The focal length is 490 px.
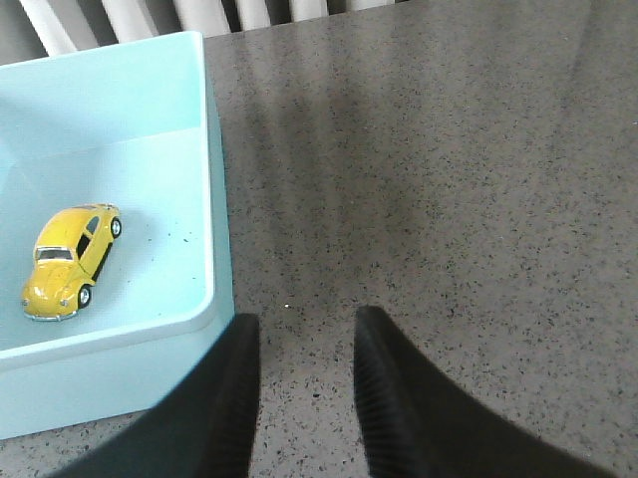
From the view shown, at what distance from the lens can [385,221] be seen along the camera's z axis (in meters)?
0.41

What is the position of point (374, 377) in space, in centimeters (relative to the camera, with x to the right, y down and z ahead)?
(1.0, 3.1, 9.3)

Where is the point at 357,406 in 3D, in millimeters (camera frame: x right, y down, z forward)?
(8, 42, 109)

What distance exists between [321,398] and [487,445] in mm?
261

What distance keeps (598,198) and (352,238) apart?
7.90 inches

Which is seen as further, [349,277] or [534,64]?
[534,64]

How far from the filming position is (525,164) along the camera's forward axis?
0.43 m

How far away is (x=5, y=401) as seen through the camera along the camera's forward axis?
0.893 ft

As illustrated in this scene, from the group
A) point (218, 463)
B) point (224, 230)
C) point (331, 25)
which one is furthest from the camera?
point (331, 25)

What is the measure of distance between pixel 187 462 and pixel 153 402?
0.902 ft

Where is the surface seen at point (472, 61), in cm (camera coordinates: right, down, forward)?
(17.1, -17.5, 55.3)

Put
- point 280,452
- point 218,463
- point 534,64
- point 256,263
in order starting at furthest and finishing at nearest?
point 534,64 > point 256,263 > point 280,452 > point 218,463

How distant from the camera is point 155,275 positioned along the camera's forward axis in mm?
394

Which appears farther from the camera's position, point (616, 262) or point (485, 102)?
point (485, 102)

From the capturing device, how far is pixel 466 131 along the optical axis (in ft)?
1.55

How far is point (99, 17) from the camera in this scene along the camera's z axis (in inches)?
25.88

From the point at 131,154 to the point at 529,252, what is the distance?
38.8cm

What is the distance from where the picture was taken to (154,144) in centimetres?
51.2

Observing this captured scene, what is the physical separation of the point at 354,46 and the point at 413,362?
1.882 ft

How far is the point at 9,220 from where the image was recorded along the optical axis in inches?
18.09

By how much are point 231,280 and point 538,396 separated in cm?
22.0

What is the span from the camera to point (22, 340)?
0.37 m

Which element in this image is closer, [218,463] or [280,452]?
[218,463]
